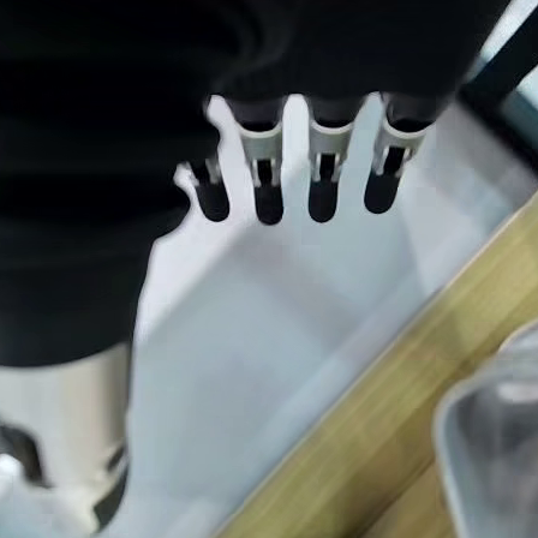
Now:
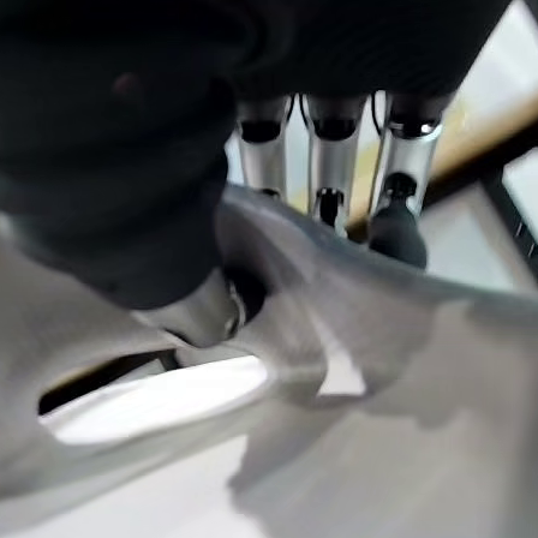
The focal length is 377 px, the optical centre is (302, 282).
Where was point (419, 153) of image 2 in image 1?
moved
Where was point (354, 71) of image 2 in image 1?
on the gripper
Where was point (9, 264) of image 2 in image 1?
out of view
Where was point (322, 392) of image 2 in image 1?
out of view
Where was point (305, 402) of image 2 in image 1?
out of view
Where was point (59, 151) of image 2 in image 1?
on the gripper
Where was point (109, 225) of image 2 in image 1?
on the gripper
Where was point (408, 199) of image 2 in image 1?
moved
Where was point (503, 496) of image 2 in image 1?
out of view
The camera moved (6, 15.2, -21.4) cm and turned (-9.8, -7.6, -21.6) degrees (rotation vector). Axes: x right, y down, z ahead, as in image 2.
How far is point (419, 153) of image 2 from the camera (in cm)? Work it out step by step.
In image 1: it moved, so can't triangulate
Estimated depth ≈ 11.2 cm
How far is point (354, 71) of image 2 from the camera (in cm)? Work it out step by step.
In image 1: it moves with the camera, so can't triangulate
Estimated depth ≈ 7.1 cm
